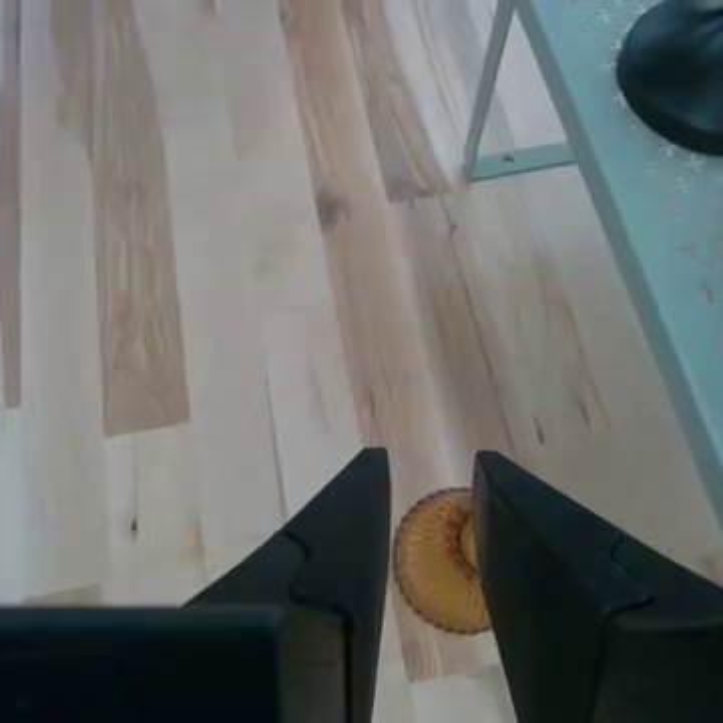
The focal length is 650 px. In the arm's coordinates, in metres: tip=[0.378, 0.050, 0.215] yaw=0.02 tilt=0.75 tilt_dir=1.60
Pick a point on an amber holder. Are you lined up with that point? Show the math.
Amber holder: pixel (436, 563)
Going straight down, the gripper lands at: (393, 581)
Offset right in the image ≈ 0.021 m
Offset up in the image ≈ 0.009 m
Image right, in the arm's axes = (cos(yaw), sin(yaw)) = (cos(0.02), sin(0.02)) = (1.000, 0.020)
Image up, in the arm's axes = (-sin(yaw), cos(yaw)) = (-0.020, 1.000)
Move = offset right × image right + offset up × image up = 0.021 × (1.000, 0.020) + 0.009 × (-0.020, 1.000) = (0.021, 0.009) m
Target = tip + move = (0.378, 0.050) + (0.021, 0.009) = (0.399, 0.059) m
Distance to move = √(0.021² + 0.009²) = 0.023 m
Lined up (within 0.02 m)? 0.023 ≥ 0.02, so no
